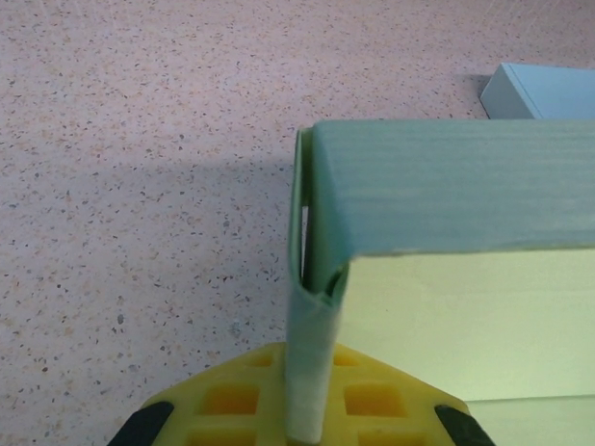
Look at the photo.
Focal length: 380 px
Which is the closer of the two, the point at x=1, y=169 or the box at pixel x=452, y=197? The box at pixel x=452, y=197.
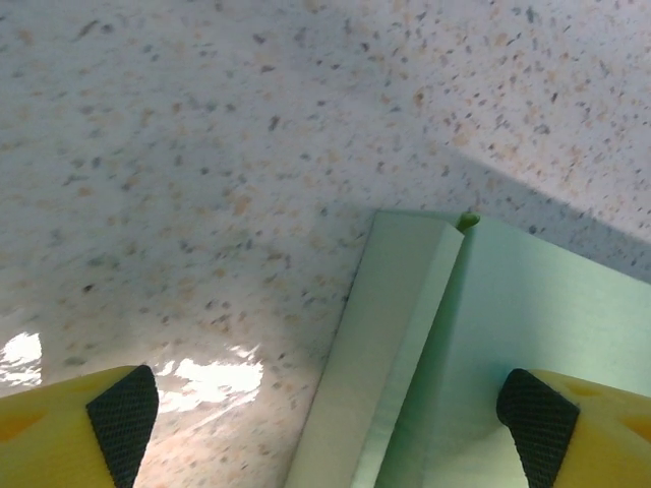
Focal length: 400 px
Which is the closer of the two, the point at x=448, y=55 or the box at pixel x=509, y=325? The box at pixel x=509, y=325.
